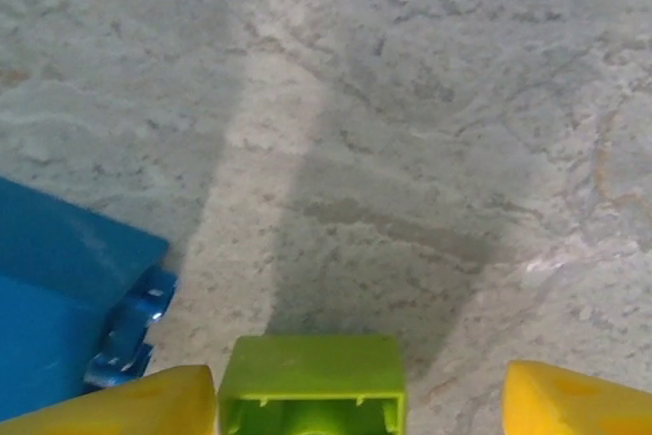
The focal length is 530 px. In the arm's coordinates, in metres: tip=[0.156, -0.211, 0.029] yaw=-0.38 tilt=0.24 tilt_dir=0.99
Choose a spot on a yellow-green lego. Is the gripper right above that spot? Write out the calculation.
Yellow-green lego: pixel (312, 410)
Spot straight below the gripper: (355, 392)
Offset right in the image: about -0.008 m
Offset up in the image: about -0.003 m
Image right, in the arm's axes = (cos(yaw), sin(yaw)) = (cos(-0.38), sin(-0.38)) = (0.929, -0.371)
Image up, in the arm's axes = (-sin(yaw), cos(yaw)) = (0.371, 0.929)
Move = offset right * image right + offset up * image up = -0.008 * (0.929, -0.371) + (-0.003) * (0.371, 0.929) = (-0.009, 0.000) m
Target = tip + move = (0.156, -0.211) + (-0.009, 0.000) = (0.147, -0.211) m
Distance to move = sqrt((-0.009)^2 + 0.000^2) = 0.009 m
Lined up (within 0.02 m)? 0.009 < 0.02, so yes
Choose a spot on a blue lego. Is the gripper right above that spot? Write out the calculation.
Blue lego: pixel (7, 301)
Spot straight below the gripper: (355, 392)
Offset right in the image: about -0.050 m
Offset up in the image: about 0.023 m
Image right, in the arm's axes = (cos(yaw), sin(yaw)) = (cos(-0.38), sin(-0.38)) = (0.929, -0.371)
Image up, in the arm's axes = (-sin(yaw), cos(yaw)) = (0.371, 0.929)
Move = offset right * image right + offset up * image up = -0.050 * (0.929, -0.371) + 0.023 * (0.371, 0.929) = (-0.038, 0.040) m
Target = tip + move = (0.156, -0.211) + (-0.038, 0.040) = (0.118, -0.171) m
Distance to move = sqrt((-0.038)^2 + 0.040^2) = 0.055 m
Lined up (within 0.02 m)? 0.055 >= 0.02, so no
